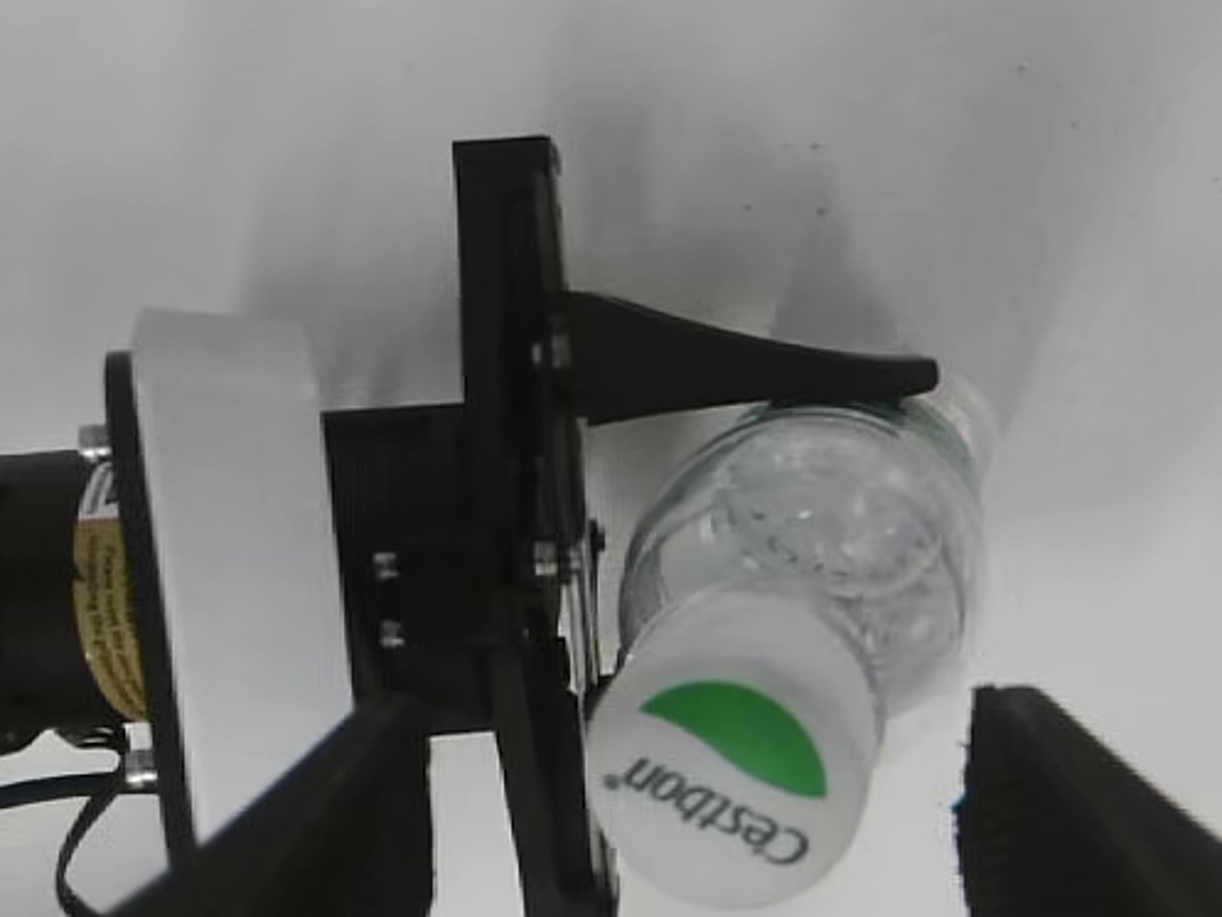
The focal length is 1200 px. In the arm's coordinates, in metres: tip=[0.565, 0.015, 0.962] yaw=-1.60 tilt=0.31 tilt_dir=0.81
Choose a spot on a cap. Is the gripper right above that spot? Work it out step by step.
Cap: pixel (731, 785)
Going straight down, the gripper lands at: (717, 747)
Error right in the image ≈ 0.001 m
Error up in the image ≈ -0.004 m
Image right, in the arm's axes = (cos(yaw), sin(yaw)) = (cos(-1.60), sin(-1.60)) = (-0.029, -1.000)
Image up, in the arm's axes = (-sin(yaw), cos(yaw)) = (1.000, -0.029)
Move = error right * image right + error up * image up = 0.001 * (-0.029, -1.000) + (-0.004) * (1.000, -0.029) = (-0.004, -0.001) m
Goal = tip + move = (0.565, 0.015) + (-0.004, -0.001) = (0.561, 0.014) m
Length of the move = sqrt((-0.004)^2 + (-0.001)^2) = 0.004 m
Lined up (within 0.02 m)? 0.004 < 0.02, so yes
